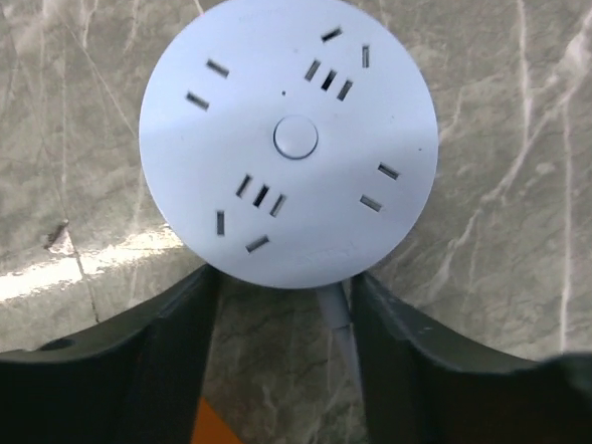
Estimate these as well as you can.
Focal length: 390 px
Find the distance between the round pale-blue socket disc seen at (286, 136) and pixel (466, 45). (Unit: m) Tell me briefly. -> The distance is about 0.109 m.
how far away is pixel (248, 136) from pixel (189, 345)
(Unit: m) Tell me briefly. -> 0.062 m
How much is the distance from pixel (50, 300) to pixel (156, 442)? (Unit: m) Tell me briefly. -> ~0.087 m
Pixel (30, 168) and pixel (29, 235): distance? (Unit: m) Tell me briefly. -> About 0.025 m apart.
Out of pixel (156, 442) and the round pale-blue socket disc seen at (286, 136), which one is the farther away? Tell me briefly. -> The round pale-blue socket disc seen at (286, 136), it's more distant.
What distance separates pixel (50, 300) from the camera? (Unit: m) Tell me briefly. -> Close to 0.147 m.
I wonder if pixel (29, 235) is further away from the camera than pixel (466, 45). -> No
